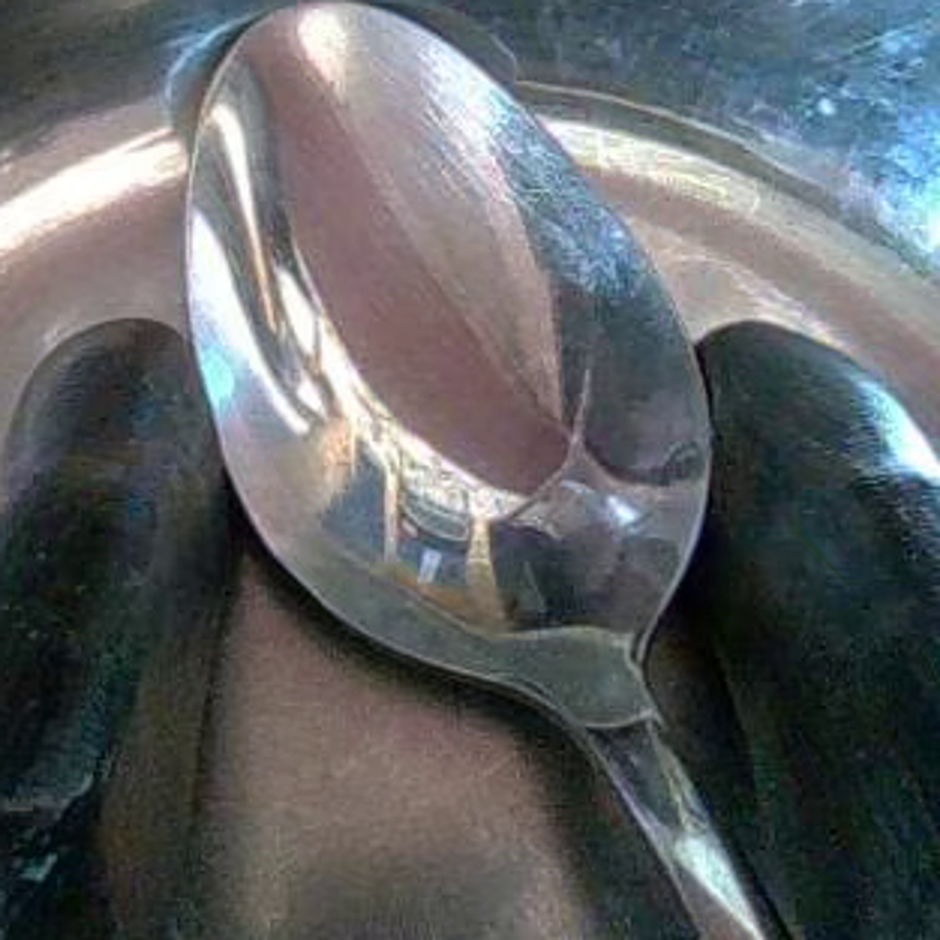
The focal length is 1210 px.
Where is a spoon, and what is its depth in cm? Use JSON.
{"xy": [460, 406], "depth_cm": 9.7}
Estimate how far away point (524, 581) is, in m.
0.090
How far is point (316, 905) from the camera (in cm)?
8.7
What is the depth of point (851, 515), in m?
0.073
